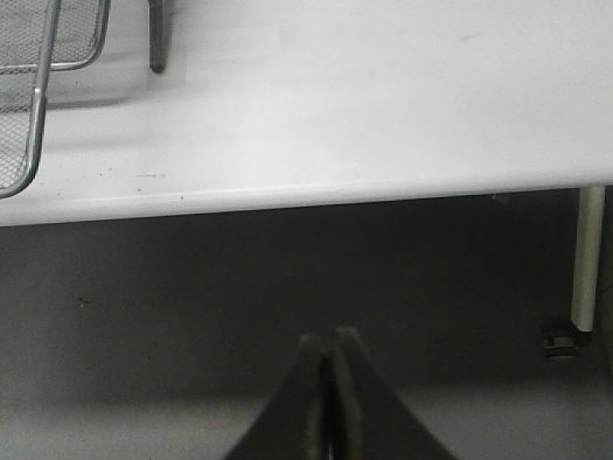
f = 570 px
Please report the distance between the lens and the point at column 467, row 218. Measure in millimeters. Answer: 1178 mm.
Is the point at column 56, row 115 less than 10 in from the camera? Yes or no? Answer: No.
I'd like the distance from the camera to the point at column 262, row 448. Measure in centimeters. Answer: 7.4 cm.
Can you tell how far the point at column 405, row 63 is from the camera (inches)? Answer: 17.4 in.
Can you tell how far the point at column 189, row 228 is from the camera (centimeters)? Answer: 121.0 cm.
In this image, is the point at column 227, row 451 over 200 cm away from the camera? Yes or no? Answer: No.
